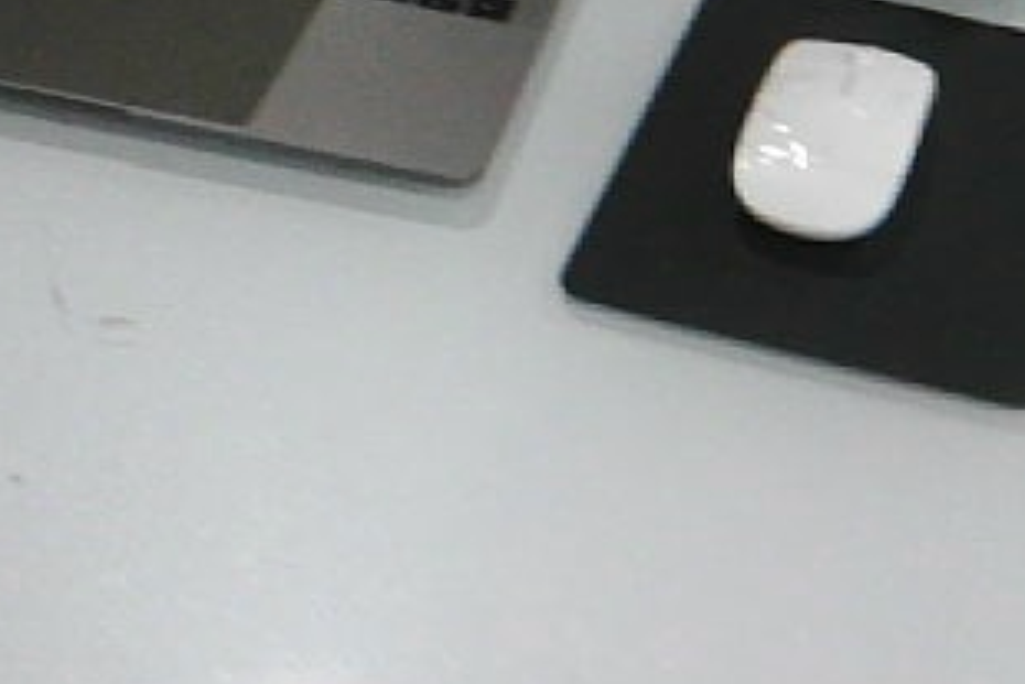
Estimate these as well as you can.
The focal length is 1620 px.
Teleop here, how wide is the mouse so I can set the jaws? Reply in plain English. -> The real-world width of the mouse is close to 5.8 cm.
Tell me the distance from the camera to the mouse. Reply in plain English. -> The distance from the camera to the mouse is 56.6 cm.
